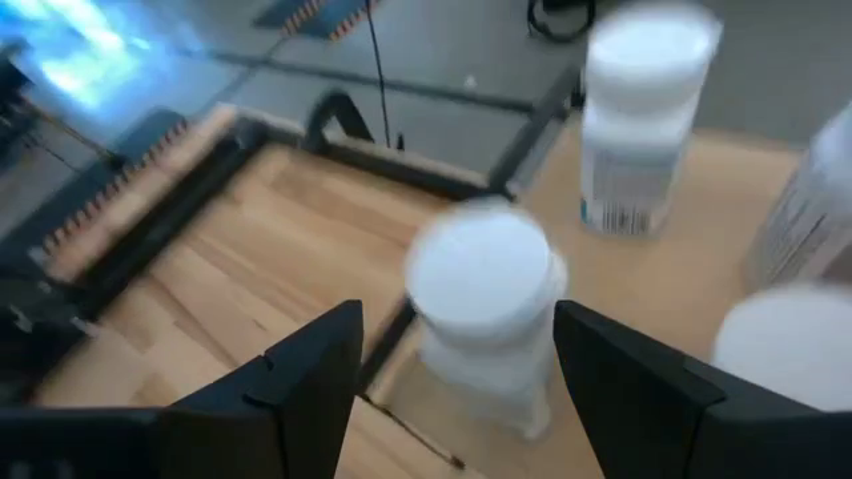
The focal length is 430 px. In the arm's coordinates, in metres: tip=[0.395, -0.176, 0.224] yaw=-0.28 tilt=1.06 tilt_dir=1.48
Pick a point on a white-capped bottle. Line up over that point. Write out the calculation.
White-capped bottle: pixel (482, 313)
Going straight down, the gripper lands at: (464, 316)
Offset right in the picture ≈ 0.004 m
Offset up in the picture ≈ 0.000 m
Picture right, in the arm's axes = (cos(yaw), sin(yaw)) = (cos(-0.28), sin(-0.28)) = (0.961, -0.276)
Picture up, in the arm's axes = (-sin(yaw), cos(yaw)) = (0.276, 0.961)
Move = offset right * picture right + offset up * picture up = 0.004 * (0.961, -0.276) + 0.000 * (0.276, 0.961) = (0.004, -0.001) m
Target = tip + move = (0.395, -0.176) + (0.004, -0.001) = (0.399, -0.177) m
Distance to move = sqrt(0.004^2 + (-0.001)^2) = 0.004 m
Lined up already (within 0.02 m)? 0.004 < 0.02, so yes
